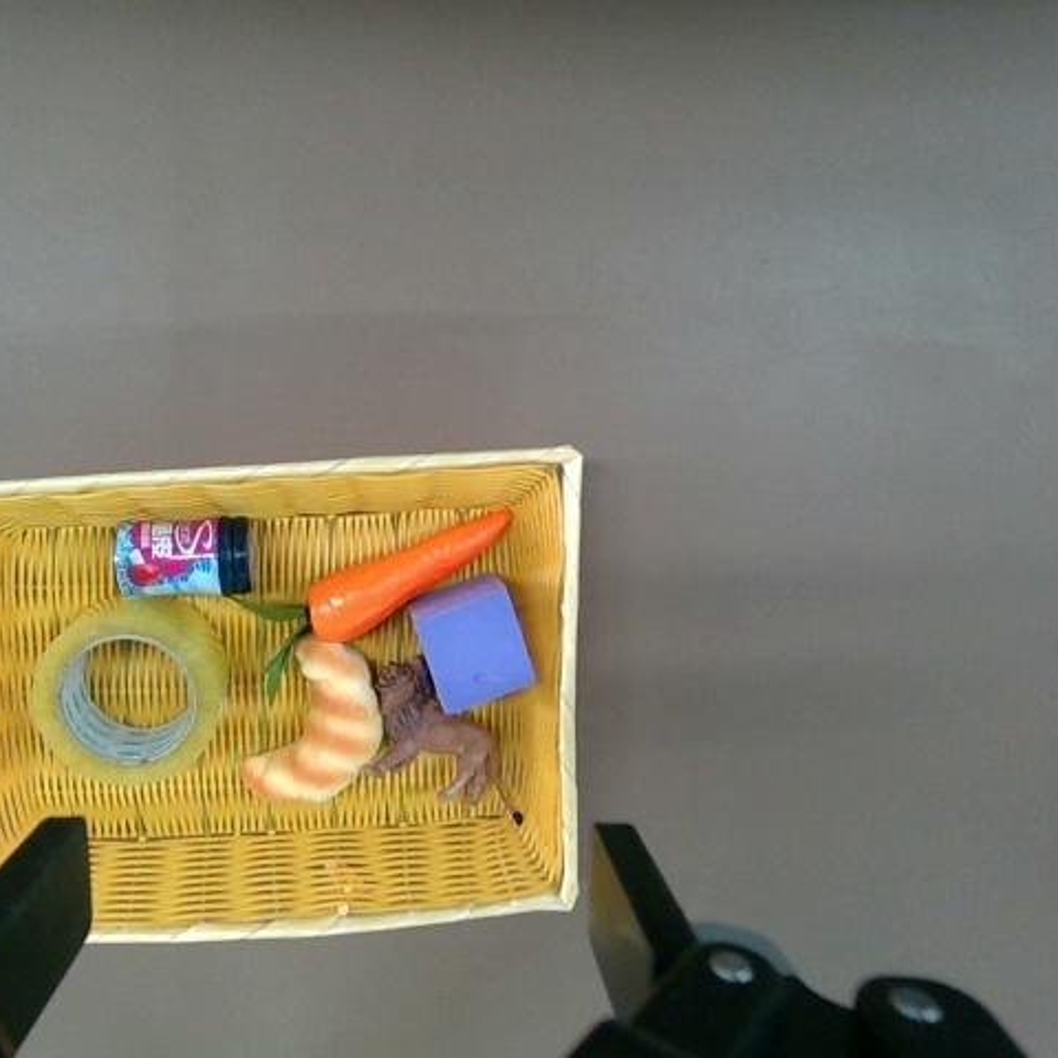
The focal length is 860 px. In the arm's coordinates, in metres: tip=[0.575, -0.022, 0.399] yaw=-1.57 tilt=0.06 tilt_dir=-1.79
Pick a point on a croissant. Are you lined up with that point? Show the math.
Croissant: pixel (342, 732)
Where the gripper would land: (348, 547)
Offset right in the picture ≈ -0.006 m
Offset up in the picture ≈ -0.113 m
Picture right, in the arm's axes = (cos(yaw), sin(yaw)) = (cos(-1.57), sin(-1.57)) = (0.001, -1.000)
Picture up, in the arm's axes = (-sin(yaw), cos(yaw)) = (1.000, 0.001)
Move = offset right * picture right + offset up * picture up = -0.006 * (0.001, -1.000) + (-0.113) * (1.000, 0.001) = (-0.113, 0.006) m
Target = tip + move = (0.575, -0.022) + (-0.113, 0.006) = (0.462, -0.016) m
Distance to move = sqrt((-0.113)^2 + 0.006^2) = 0.113 m
Lined up (within 0.02 m)? 0.113 >= 0.02, so no
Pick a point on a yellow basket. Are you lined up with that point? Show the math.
Yellow basket: pixel (195, 860)
Where the gripper would land: (348, 547)
Offset right in the picture ≈ -0.106 m
Offset up in the picture ≈ -0.207 m
Picture right, in the arm's axes = (cos(yaw), sin(yaw)) = (cos(-1.57), sin(-1.57)) = (0.001, -1.000)
Picture up, in the arm's axes = (-sin(yaw), cos(yaw)) = (1.000, 0.001)
Move = offset right * picture right + offset up * picture up = -0.106 * (0.001, -1.000) + (-0.207) * (1.000, 0.001) = (-0.207, 0.106) m
Target = tip + move = (0.575, -0.022) + (-0.207, 0.106) = (0.368, 0.084) m
Distance to move = sqrt((-0.207)^2 + 0.106^2) = 0.233 m
Lined up (within 0.02 m)? 0.233 >= 0.02, so no
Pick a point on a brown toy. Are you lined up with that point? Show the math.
Brown toy: pixel (415, 721)
Where the gripper would land: (348, 547)
Offset right in the picture ≈ 0.040 m
Offset up in the picture ≈ -0.111 m
Picture right, in the arm's axes = (cos(yaw), sin(yaw)) = (cos(-1.57), sin(-1.57)) = (0.001, -1.000)
Picture up, in the arm's axes = (-sin(yaw), cos(yaw)) = (1.000, 0.001)
Move = offset right * picture right + offset up * picture up = 0.040 * (0.001, -1.000) + (-0.111) * (1.000, 0.001) = (-0.111, -0.040) m
Target = tip + move = (0.575, -0.022) + (-0.111, -0.040) = (0.464, -0.062) m
Distance to move = sqrt((-0.111)^2 + (-0.040)^2) = 0.118 m
Lined up (within 0.02 m)? 0.118 >= 0.02, so no
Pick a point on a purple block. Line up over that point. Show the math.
Purple block: pixel (466, 622)
Where the gripper would land: (348, 547)
Offset right in the picture ≈ 0.070 m
Offset up in the picture ≈ -0.040 m
Picture right, in the arm's axes = (cos(yaw), sin(yaw)) = (cos(-1.57), sin(-1.57)) = (0.001, -1.000)
Picture up, in the arm's axes = (-sin(yaw), cos(yaw)) = (1.000, 0.001)
Move = offset right * picture right + offset up * picture up = 0.070 * (0.001, -1.000) + (-0.040) * (1.000, 0.001) = (-0.040, -0.070) m
Target = tip + move = (0.575, -0.022) + (-0.040, -0.070) = (0.535, -0.092) m
Distance to move = sqrt((-0.040)^2 + (-0.070)^2) = 0.081 m
Lined up before moving (within 0.02 m)? 0.081 >= 0.02, so no
